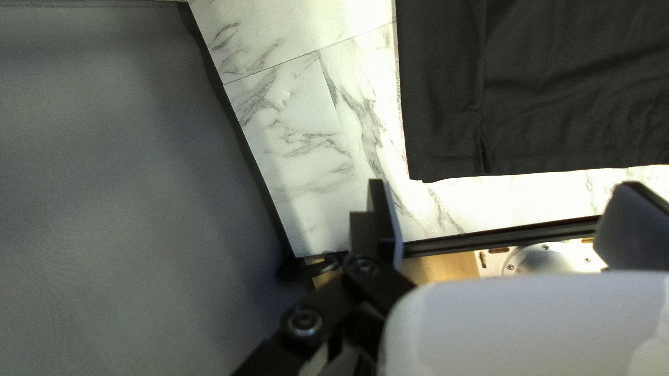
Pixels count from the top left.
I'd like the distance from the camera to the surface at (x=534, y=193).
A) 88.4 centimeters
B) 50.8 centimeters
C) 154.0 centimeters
B
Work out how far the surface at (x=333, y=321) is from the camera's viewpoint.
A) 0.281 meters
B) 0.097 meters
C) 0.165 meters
B
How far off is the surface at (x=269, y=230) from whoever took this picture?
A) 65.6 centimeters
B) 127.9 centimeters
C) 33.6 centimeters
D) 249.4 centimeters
A
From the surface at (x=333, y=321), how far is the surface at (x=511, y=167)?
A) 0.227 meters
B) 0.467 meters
B
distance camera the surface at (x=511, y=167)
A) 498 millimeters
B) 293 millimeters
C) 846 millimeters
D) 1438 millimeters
A
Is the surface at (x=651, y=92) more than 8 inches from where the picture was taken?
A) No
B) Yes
B
